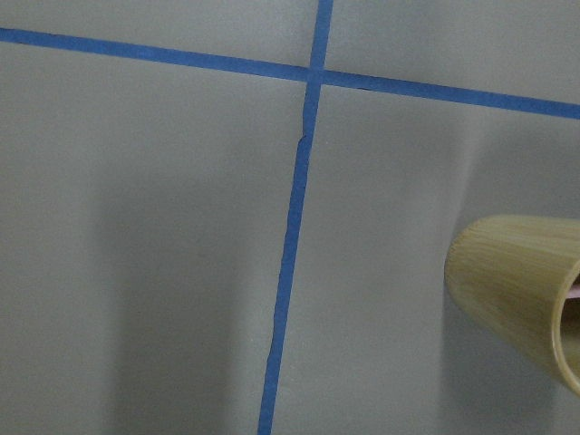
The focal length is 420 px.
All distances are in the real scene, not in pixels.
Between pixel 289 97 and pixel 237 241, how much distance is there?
110 mm

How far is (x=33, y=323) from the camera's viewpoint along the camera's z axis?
1.019ft

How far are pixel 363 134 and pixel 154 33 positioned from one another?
0.165 metres

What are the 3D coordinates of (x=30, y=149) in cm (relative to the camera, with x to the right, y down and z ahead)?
(-18.9, -4.8, 30.3)

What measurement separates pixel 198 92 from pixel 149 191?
79 mm

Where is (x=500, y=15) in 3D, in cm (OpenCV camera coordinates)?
(14.7, -14.1, 29.4)

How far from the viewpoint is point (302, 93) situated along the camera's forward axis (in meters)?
0.299

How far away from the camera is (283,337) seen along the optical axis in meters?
0.310

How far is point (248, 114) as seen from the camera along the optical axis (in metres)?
0.300

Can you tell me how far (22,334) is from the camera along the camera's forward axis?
31.1 cm

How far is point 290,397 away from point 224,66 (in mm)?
246

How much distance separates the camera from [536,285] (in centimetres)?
19.6

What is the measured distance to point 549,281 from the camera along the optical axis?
0.188 meters

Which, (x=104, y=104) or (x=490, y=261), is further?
(x=104, y=104)

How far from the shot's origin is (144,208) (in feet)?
0.999

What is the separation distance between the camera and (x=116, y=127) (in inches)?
11.85

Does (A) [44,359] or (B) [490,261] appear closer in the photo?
(B) [490,261]

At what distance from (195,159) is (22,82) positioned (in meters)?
0.136

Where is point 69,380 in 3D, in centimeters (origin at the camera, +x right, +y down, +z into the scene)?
(-16.6, 12.3, 31.3)

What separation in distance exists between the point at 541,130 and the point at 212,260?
0.254 metres
